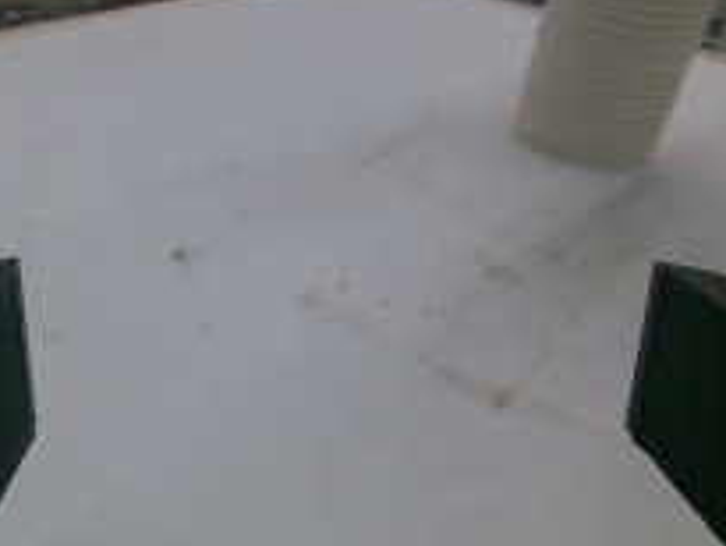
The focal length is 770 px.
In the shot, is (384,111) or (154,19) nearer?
(384,111)

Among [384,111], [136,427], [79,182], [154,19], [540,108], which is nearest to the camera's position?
[136,427]

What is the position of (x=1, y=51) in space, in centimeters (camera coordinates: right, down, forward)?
(-21.4, -13.2, 43.5)

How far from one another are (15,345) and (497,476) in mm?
142

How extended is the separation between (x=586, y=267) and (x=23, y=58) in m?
0.330

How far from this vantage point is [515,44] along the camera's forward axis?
24.39 inches

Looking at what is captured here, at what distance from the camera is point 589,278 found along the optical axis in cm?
30.6

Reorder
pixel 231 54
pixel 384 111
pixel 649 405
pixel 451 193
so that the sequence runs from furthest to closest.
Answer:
1. pixel 231 54
2. pixel 384 111
3. pixel 451 193
4. pixel 649 405

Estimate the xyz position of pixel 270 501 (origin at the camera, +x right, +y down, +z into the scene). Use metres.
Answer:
(-0.022, 0.055, 0.183)

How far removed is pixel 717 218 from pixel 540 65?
10.9cm

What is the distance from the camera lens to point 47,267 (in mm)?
252

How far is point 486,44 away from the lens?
1.991ft

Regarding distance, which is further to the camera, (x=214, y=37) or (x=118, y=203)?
(x=214, y=37)

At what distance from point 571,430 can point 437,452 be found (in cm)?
4.3

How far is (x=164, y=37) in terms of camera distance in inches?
19.97

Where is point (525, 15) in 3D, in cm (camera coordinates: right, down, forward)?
(14.1, -22.8, 71.3)

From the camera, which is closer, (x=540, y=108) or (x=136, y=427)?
(x=136, y=427)

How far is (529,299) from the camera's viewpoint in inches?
11.24

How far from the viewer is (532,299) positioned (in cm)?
28.6

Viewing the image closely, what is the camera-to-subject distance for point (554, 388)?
24.2 cm

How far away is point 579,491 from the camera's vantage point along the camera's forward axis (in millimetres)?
205

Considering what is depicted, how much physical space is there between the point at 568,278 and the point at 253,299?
0.405ft

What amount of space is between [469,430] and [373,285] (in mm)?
75
